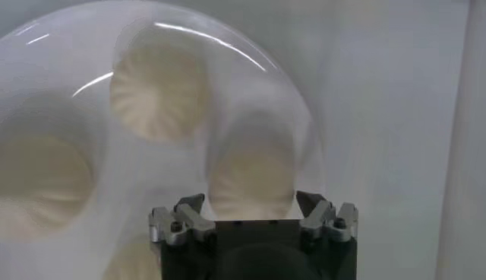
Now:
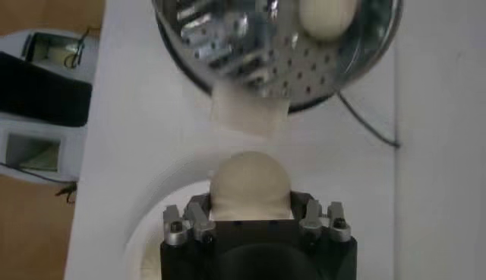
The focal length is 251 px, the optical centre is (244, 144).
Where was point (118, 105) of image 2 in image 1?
out of view
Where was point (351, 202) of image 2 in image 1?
[392, 82]
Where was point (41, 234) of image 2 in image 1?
out of view
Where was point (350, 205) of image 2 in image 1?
[389, 85]
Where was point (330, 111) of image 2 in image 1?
out of view
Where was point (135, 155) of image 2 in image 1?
out of view
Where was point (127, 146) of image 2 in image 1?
out of view
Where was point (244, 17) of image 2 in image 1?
out of view
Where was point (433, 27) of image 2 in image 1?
out of view
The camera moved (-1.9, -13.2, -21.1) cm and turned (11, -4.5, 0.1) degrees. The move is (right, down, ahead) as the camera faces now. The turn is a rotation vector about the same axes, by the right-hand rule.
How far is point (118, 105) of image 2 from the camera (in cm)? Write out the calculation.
Match in image 1: out of view, so can't triangulate
Estimated depth ≈ 44.9 cm
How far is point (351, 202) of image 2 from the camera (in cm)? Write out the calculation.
Match in image 1: (392, 82)
Lens distortion: small
With the camera's turn undone = (392, 82) rotated by (-11, 4.5, -0.1) degrees = (415, 129)
Disparity in y = 129 - 202 = -73 px
Pixels from centre = 129 - 144 = -15 px
Depth = (focal length * move down - pixels from centre * move ahead) / disparity = (251 * (-13.2) - (-15) * (-21.1)) / (-73) = (-3313.2 - 316.5) / (-73) = -3629.7 / (-73) = 49.7 cm
